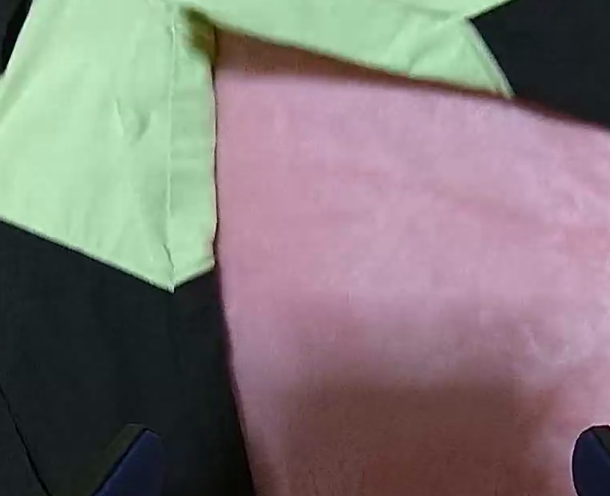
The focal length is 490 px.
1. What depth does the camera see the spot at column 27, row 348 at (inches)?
Looks like 6.3 inches.
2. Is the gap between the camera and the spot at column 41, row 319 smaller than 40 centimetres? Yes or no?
yes
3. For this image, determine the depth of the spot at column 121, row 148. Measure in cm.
That's 17.2 centimetres.
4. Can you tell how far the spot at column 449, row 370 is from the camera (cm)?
It's 16.5 centimetres away.
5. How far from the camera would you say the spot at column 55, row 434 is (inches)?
It's about 6.1 inches away.
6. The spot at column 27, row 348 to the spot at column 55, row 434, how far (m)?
approx 0.033 metres
